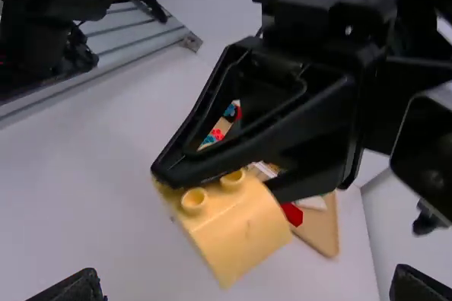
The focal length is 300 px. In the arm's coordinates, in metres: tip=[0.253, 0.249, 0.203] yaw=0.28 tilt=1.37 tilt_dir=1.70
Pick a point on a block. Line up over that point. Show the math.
Block: pixel (240, 228)
Spot straight below the gripper: (233, 292)
Offset right in the image ≈ -0.007 m (measured in the arm's xy plane; from this camera angle, the point appears right of the landing spot)
Offset up in the image ≈ 0.015 m
Image right, in the arm's axes = (cos(yaw), sin(yaw)) = (cos(0.28), sin(0.28)) = (0.961, 0.276)
Image up, in the arm's axes = (-sin(yaw), cos(yaw)) = (-0.276, 0.961)
Move = offset right · image right + offset up · image up = -0.007 · (0.961, 0.276) + 0.015 · (-0.276, 0.961) = (-0.011, 0.012) m
Target = tip + move = (0.253, 0.249) + (-0.011, 0.012) = (0.242, 0.261) m
Distance to move = √((-0.011)² + 0.012²) = 0.016 m
Lined up to begin with (within 0.02 m)? 0.016 < 0.02, so yes
